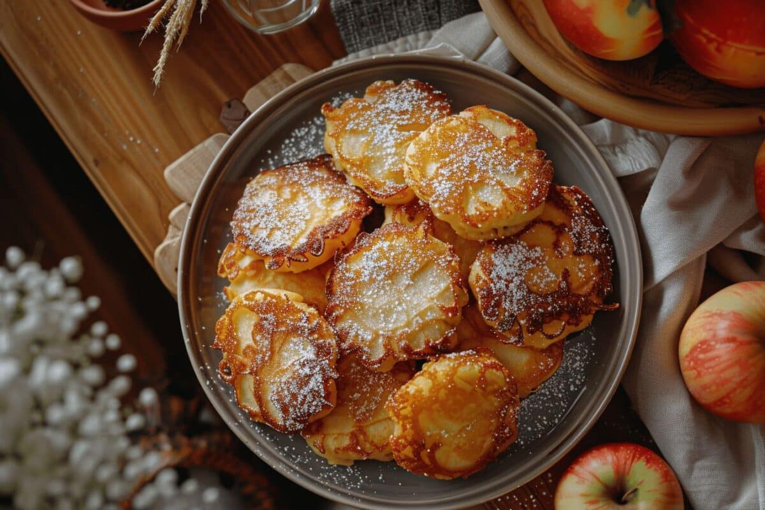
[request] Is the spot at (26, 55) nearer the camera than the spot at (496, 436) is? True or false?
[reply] False
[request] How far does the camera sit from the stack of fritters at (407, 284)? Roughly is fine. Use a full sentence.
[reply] The distance from the camera to the stack of fritters at (407, 284) comes out to 56 cm.
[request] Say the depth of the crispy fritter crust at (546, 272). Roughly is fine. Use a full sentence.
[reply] The estimated depth of the crispy fritter crust at (546, 272) from the camera is 55 cm.
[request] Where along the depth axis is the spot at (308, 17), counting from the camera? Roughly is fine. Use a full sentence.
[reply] The camera is separated from the spot at (308, 17) by 63 cm.
